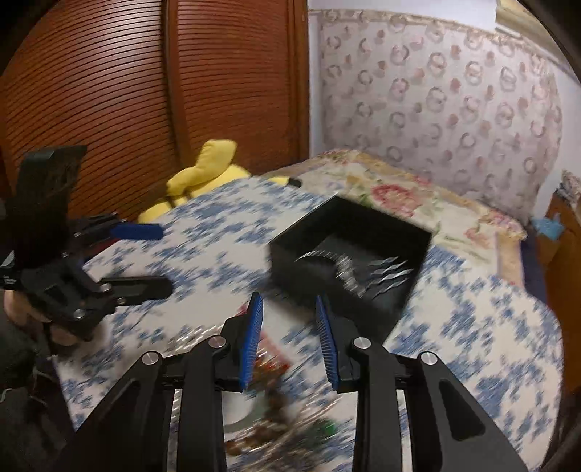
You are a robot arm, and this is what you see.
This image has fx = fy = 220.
> As seen in the photo, which lies farther from the camera: pixel x=342, y=405 or pixel x=140, y=332?
pixel x=140, y=332
> how far away is pixel x=265, y=63 from the camera in this shot
833 millimeters
> What's the range from the camera to pixel x=230, y=306?
215 millimeters
> Can you tell how far pixel x=315, y=424 is from the camera?
124 millimeters
> Compared to pixel x=200, y=362, how much farther from the lens is pixel x=245, y=207?
305 millimeters
